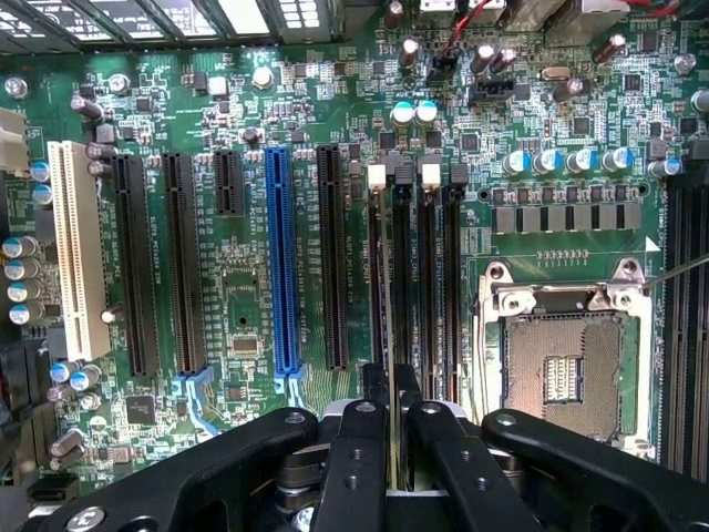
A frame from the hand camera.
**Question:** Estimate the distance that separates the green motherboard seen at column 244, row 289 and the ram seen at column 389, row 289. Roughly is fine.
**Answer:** Roughly 6 cm

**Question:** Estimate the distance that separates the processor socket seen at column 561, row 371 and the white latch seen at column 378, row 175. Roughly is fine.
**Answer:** Roughly 11 cm

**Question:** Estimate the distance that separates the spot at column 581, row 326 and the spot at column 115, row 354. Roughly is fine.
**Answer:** Roughly 20 cm

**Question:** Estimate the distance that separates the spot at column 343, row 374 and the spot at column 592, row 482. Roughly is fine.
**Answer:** Roughly 11 cm

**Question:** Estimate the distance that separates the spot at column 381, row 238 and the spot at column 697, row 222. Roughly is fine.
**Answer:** Roughly 13 cm

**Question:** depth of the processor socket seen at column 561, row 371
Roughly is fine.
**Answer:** Roughly 18 cm

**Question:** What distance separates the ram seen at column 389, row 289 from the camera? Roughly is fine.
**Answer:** Roughly 17 cm

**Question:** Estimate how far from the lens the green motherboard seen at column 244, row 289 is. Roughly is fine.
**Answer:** Roughly 18 cm

